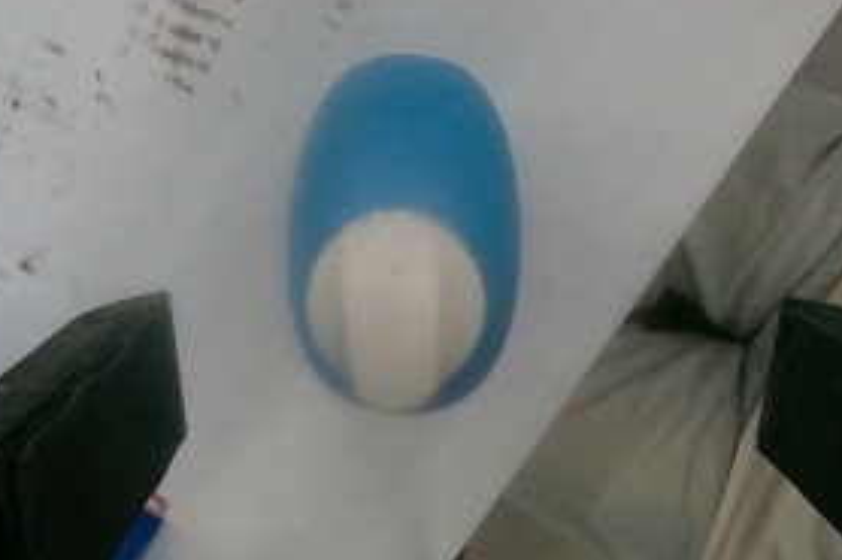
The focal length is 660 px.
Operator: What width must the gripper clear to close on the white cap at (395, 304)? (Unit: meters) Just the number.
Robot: 0.032
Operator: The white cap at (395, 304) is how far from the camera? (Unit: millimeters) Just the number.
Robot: 112
